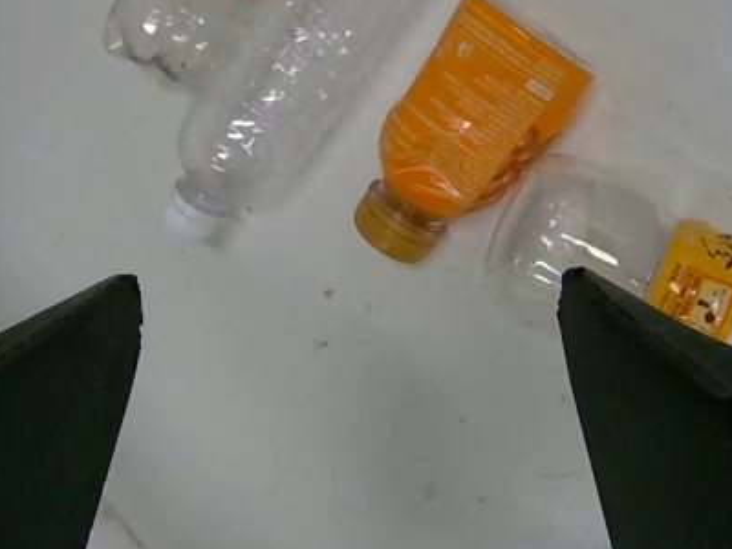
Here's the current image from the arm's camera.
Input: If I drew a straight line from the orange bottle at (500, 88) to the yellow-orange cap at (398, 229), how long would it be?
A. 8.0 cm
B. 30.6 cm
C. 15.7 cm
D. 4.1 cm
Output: A
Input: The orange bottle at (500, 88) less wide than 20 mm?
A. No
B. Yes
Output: A
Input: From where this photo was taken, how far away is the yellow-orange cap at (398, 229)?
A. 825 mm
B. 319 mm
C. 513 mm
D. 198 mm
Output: B
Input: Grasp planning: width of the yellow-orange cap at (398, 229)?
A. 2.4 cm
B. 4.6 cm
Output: A
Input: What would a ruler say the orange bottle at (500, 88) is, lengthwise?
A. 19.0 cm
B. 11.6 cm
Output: B
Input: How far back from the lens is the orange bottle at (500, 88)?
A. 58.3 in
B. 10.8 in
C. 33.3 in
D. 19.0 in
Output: B
